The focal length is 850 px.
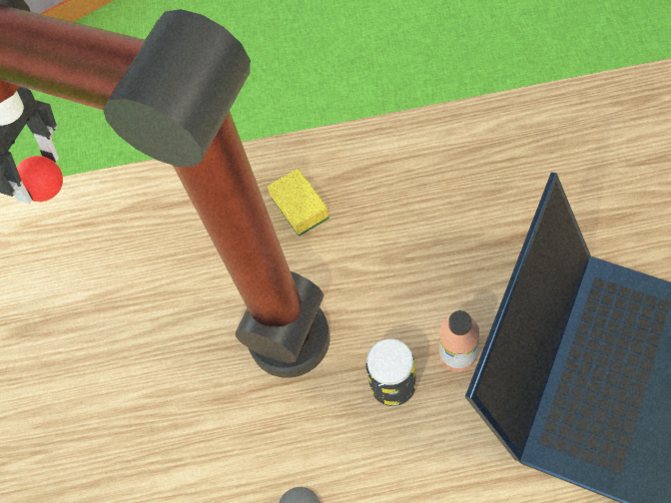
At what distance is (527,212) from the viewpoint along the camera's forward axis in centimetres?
130.2

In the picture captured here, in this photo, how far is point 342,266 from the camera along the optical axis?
1.291 metres

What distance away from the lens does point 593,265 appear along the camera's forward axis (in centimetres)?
123.6

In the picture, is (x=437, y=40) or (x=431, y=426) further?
(x=437, y=40)

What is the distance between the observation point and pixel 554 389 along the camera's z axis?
3.800ft

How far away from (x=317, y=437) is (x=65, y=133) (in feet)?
4.564

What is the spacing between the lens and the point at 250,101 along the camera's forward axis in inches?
88.02

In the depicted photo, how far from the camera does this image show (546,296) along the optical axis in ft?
3.687

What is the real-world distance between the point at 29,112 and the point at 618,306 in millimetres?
820

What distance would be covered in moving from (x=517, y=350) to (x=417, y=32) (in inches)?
55.67

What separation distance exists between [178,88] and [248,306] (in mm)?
444

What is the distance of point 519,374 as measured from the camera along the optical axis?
3.549 feet

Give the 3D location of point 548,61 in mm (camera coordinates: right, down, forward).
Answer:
(556, -496, 2199)

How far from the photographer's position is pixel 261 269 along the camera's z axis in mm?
972

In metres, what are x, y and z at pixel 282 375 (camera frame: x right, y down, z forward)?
(-0.076, 0.176, 1.208)

